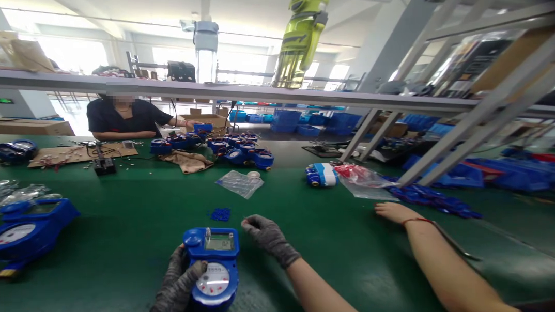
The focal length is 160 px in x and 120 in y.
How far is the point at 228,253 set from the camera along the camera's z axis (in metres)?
0.28

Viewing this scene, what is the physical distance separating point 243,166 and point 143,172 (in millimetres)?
502

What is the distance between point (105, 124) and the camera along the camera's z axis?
805 mm

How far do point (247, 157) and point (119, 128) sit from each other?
101.4 cm

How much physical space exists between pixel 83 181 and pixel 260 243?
0.80 meters

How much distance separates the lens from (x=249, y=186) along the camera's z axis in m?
0.65

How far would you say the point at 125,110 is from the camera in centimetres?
87.5

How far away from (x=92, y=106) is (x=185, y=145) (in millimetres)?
731

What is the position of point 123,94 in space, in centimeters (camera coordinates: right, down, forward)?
(-100.5, -55.9, 82.7)

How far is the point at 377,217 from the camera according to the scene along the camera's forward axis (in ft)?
2.42

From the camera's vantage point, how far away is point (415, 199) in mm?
922

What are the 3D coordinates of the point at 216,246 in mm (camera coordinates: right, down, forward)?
(-115, 238, 290)

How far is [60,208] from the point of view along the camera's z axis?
235mm

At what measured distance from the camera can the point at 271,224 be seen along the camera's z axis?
36.4 cm

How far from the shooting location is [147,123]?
102.4 cm

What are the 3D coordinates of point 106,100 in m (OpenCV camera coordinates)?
(-1.098, -0.500, 0.775)
